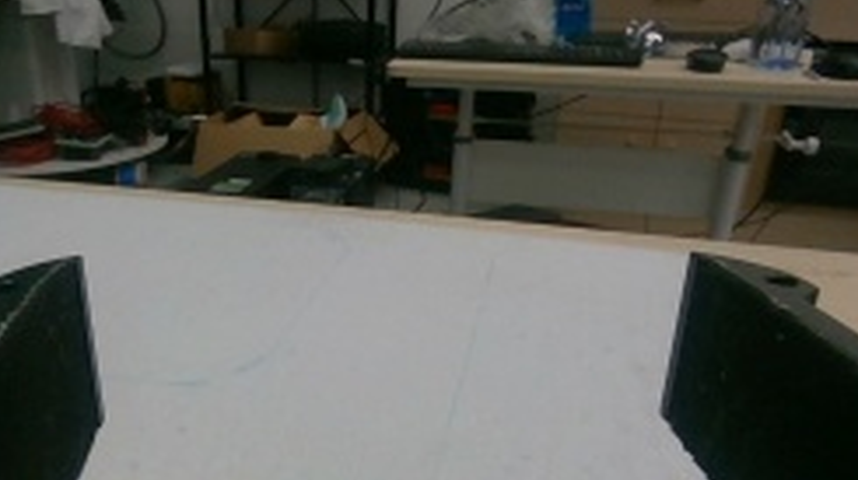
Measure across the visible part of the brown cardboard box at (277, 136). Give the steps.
True span ≈ 66.7 cm
Edge pixels: (199, 141), (384, 130)
Span in the image = √((384 - 199)² + (141 - 130)²) = 185 px
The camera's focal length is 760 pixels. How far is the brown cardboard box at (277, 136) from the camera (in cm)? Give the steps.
Depth = focal length × true span / span in the image = 760 × 66.7 / 185 = 274.0 cm
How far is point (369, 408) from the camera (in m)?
0.252
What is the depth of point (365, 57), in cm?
296.6
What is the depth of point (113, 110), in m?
3.027
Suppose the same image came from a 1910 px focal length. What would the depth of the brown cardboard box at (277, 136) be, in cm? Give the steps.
Depth = focal length × true span / span in the image = 1910 × 66.7 / 185 = 688.6 cm
